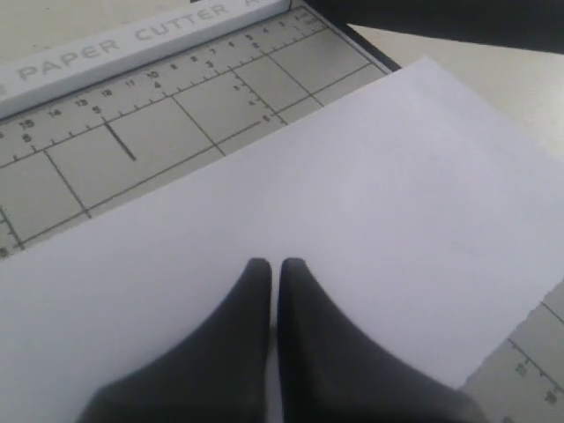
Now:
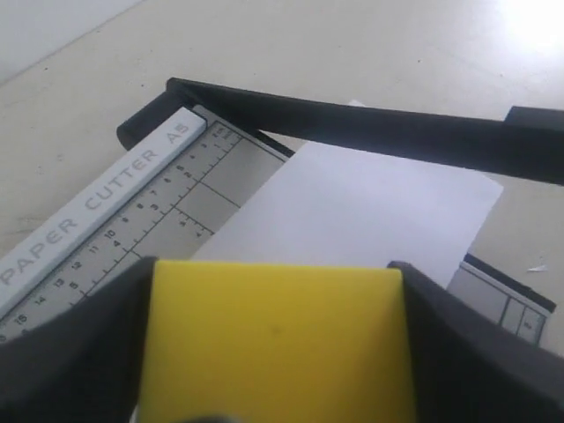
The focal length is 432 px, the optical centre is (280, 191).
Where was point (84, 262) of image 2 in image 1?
[115, 92]
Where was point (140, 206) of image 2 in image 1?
[194, 59]
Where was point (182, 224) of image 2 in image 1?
[236, 88]
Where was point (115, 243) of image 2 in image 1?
[156, 85]
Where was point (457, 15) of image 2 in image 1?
out of view
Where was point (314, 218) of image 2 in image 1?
[393, 122]
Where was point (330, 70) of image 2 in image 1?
hidden
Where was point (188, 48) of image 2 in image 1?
out of view
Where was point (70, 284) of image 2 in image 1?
[94, 107]
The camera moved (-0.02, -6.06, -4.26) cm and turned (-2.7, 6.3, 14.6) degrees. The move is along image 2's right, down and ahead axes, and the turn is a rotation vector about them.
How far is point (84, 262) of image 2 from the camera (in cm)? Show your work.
Match in image 1: (115, 92)
Lens distortion: small
With the camera's turn undone = (115, 92) rotated by (2.7, -6.3, -14.6) degrees = (32, 119)
Disparity in y = 119 - 262 = -143 px
Pixels from centre = 119 - 191 = -72 px
Depth = (focal length * move down - pixels from centre * move ahead) / disparity = (432 * (-6.06) - (-72) * (-4.26)) / (-143) = (-2617.92 - 306.72) / (-143) = -2924.64 / (-143) = 20.5 cm
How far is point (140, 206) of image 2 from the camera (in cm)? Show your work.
Match in image 1: (194, 59)
Lens distortion: small
With the camera's turn undone = (194, 59) rotated by (2.7, -6.3, -14.6) degrees = (107, 65)
Disparity in y = 65 - 206 = -141 px
Pixels from centre = 65 - 191 = -126 px
Depth = (focal length * move down - pixels from centre * move ahead) / disparity = (432 * (-6.06) - (-126) * (-4.26)) / (-141) = (-2617.92 - 536.76) / (-141) = -3154.68 / (-141) = 22.4 cm
